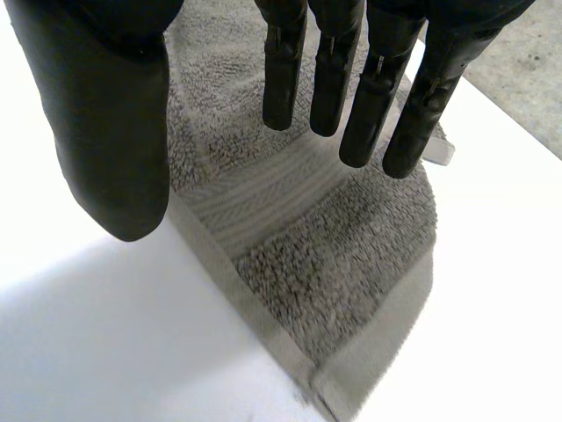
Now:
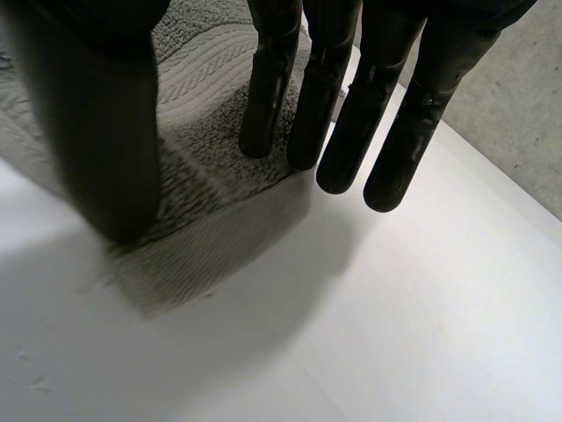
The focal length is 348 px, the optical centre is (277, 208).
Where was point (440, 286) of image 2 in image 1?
[549, 336]
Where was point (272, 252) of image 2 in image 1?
[420, 319]
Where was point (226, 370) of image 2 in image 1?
out of view
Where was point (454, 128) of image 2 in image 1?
[534, 135]
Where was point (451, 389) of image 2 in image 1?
out of view
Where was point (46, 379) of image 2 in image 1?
out of view
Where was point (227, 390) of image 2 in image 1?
out of view
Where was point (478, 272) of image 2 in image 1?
out of view
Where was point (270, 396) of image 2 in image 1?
out of view
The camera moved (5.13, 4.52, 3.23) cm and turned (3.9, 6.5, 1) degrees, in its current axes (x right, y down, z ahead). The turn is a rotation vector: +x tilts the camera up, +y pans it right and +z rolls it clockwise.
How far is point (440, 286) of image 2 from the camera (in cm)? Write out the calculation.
In image 1: (549, 336)
Lens distortion: small
With the camera's turn undone = (549, 336) rotated by (-3.9, -6.5, -1) degrees = (498, 348)
Parallax in y = 348 - 286 = 62 px
Pixels from centre = 348 - 208 = 140 px
Depth = (focal length * move down - pixels from centre * move ahead) / parallax = (348 * 4.52 - 140 * 3.23) / 62 = (1572.96 - 452.2) / 62 = 1120.76 / 62 = 18.1 cm
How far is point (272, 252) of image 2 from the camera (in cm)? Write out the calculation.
In image 1: (420, 319)
Lens distortion: small
With the camera's turn undone = (420, 319) rotated by (-3.9, -6.5, -1) degrees = (381, 339)
Parallax in x = 381 - 272 = 109 px
Pixels from centre = 381 - 277 = 104 px
Depth = (focal length * move right - pixels from centre * move ahead) / parallax = (348 * 5.13 - 104 * 3.23) / 109 = (1785.24 - 335.92) / 109 = 1449.32 / 109 = 13.3 cm
